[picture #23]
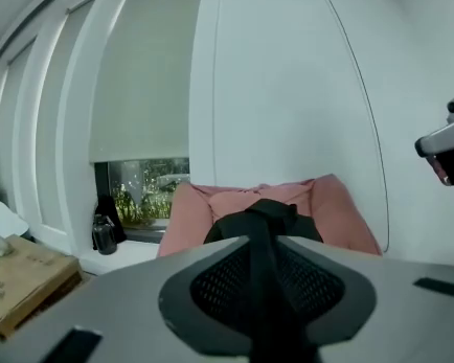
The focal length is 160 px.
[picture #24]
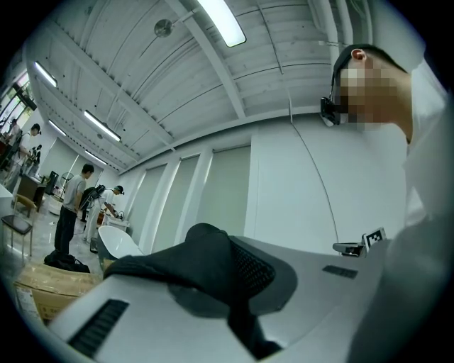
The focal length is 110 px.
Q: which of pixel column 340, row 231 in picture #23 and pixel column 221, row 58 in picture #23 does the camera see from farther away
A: pixel column 221, row 58 in picture #23
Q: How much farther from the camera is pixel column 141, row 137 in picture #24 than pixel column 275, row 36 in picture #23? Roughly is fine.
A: 1.77 m
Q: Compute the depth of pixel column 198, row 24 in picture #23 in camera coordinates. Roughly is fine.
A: about 0.53 m
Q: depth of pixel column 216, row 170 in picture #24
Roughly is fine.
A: about 1.73 m
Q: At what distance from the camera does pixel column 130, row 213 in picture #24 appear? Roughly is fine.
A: about 2.53 m
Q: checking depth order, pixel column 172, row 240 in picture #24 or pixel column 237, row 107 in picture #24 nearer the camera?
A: pixel column 237, row 107 in picture #24
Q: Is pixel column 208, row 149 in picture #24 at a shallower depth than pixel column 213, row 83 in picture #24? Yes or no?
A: no
